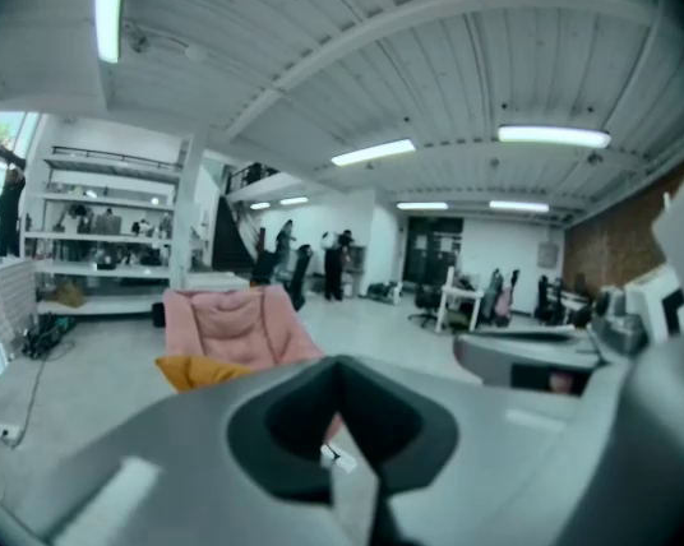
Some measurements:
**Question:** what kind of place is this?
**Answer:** a big open indoor workspace

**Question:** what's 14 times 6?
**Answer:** 14 times 6 is 84.

**Question:** Quick one: the cushion at pixel (194, 373) nearer the lens than the spot at pixel (364, 120)?
**Answer:** yep

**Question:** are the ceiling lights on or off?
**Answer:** the ceiling lights are on.

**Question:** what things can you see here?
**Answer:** there's a pink padded chair, a yellow-orange cushion, white shelves, some desks and office chairs, a staircase and a few people in the background.

